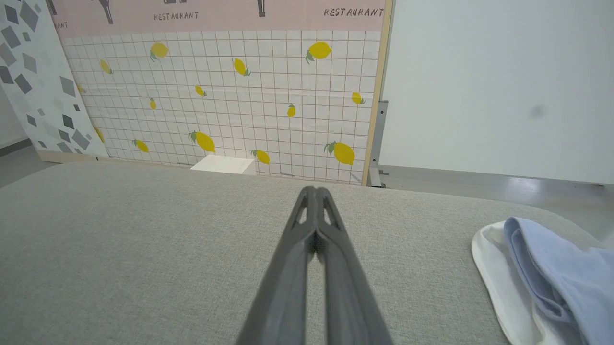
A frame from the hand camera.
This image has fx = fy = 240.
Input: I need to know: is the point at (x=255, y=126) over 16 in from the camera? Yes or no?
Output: Yes.
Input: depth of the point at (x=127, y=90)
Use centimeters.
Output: The camera is 96.3 cm from the point at (x=127, y=90).
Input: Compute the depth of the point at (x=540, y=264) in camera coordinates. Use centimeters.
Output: About 21.3 cm.
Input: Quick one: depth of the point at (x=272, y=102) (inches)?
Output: The camera is 34.4 in from the point at (x=272, y=102).
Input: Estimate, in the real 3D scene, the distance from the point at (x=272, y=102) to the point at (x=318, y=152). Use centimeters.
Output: Around 25.8 cm, point to point.
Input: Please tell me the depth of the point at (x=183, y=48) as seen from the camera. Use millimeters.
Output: It's roughly 836 mm from the lens.
